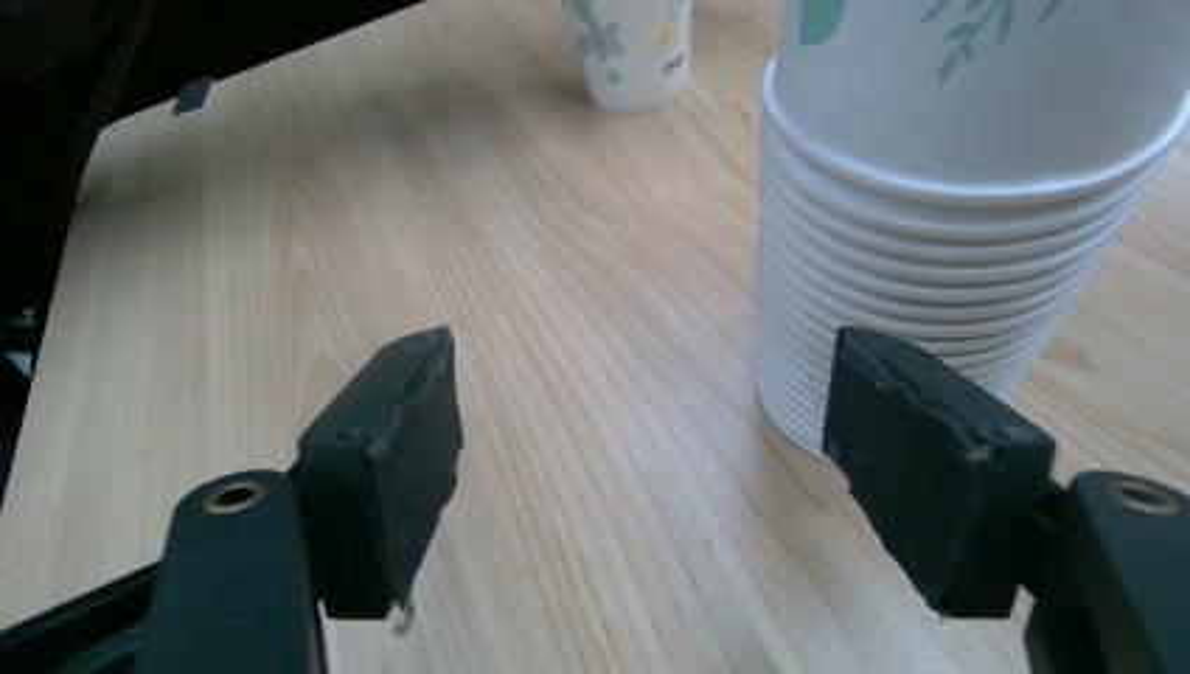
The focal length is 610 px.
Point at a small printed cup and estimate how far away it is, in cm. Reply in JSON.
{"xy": [630, 32], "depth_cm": 27.6}
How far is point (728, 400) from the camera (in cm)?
19.7
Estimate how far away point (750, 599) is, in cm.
15.8
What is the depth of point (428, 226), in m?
0.284
